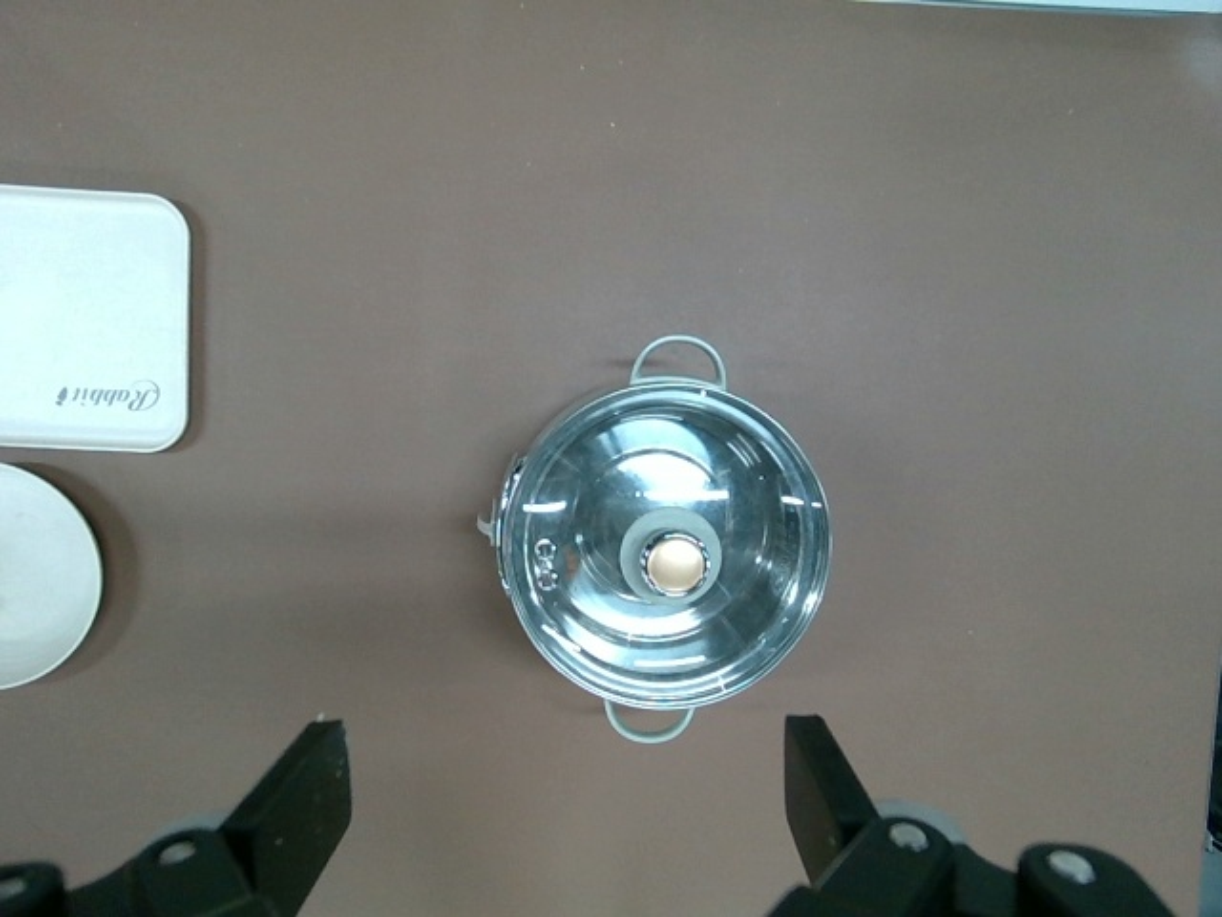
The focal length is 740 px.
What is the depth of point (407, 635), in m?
0.670
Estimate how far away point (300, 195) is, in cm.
63.5
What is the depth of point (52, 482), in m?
0.643
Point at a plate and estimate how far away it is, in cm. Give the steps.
Pixel: (48, 549)
Edge pixels: (51, 488), (51, 671)
Apparent size = 671 - 488 = 183 px
Physical size: about 16.1 cm
Depth = focal length * physical size / apparent size = 740 * 16.1 / 183 = 65.1 cm
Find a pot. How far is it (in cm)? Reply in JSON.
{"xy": [659, 533], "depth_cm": 49.9}
